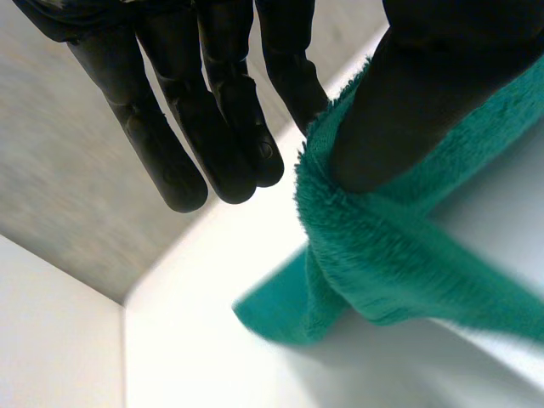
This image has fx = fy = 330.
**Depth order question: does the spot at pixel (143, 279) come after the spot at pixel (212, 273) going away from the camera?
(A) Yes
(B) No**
A

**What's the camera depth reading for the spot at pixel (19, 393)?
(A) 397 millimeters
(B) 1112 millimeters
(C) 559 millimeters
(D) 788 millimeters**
A

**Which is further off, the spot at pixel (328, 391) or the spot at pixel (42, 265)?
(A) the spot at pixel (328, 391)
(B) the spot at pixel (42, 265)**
B

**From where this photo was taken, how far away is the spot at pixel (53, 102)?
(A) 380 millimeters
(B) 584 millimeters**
B

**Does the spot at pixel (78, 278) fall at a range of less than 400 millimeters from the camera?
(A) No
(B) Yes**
A

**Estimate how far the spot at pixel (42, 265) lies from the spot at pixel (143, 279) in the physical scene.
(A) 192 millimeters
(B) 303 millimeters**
A

